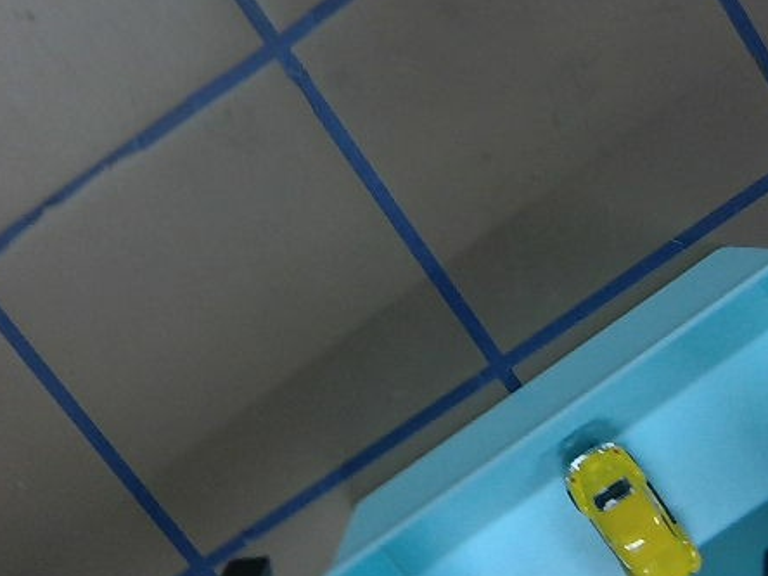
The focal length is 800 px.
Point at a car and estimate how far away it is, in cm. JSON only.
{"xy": [609, 488], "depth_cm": 49.3}
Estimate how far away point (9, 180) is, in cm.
48.5
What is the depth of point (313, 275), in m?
0.50
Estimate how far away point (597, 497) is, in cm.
49.4
